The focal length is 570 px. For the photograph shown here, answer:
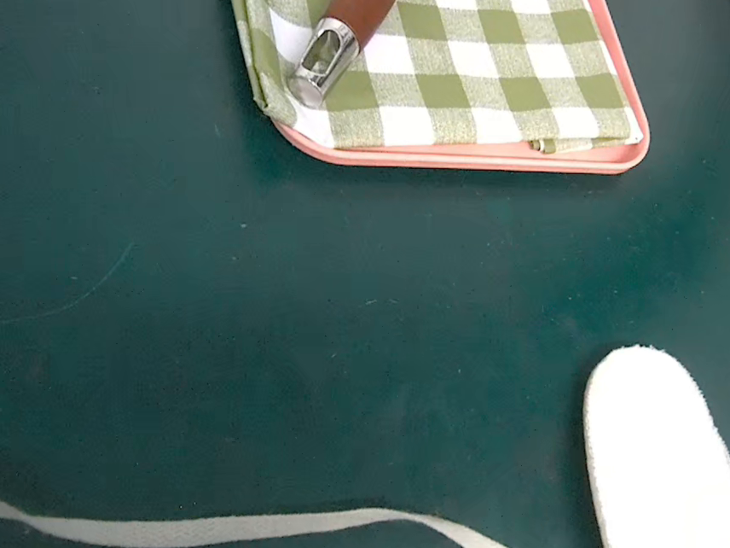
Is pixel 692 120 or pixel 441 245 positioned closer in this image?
pixel 441 245

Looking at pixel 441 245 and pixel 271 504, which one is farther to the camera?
pixel 441 245

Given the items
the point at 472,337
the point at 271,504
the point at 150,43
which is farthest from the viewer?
the point at 150,43

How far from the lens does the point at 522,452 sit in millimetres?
235

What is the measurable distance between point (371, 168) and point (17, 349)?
0.150 m

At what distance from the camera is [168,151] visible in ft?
0.863

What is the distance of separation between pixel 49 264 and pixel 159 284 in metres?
0.036

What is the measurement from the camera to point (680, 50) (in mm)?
373

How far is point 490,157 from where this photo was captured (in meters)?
0.277

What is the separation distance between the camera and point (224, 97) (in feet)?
0.917

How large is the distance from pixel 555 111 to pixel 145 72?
0.195 m

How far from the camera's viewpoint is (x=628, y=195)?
12.13 inches

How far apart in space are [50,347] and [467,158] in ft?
0.595

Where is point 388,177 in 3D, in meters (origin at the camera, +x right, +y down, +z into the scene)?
(0.014, -0.042, 0.279)

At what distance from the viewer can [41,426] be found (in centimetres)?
21.2

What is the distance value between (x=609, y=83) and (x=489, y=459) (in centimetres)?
21.4

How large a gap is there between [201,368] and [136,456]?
34mm

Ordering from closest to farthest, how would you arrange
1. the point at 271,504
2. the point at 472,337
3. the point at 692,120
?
the point at 271,504 < the point at 472,337 < the point at 692,120

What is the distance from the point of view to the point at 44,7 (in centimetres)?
28.1

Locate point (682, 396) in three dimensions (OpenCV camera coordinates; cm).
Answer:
(15.5, 5.6, 25.2)

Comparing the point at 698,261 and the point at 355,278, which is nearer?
the point at 355,278

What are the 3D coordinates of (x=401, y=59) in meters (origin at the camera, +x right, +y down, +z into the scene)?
(0.021, -0.100, 0.294)

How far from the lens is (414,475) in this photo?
0.734 ft
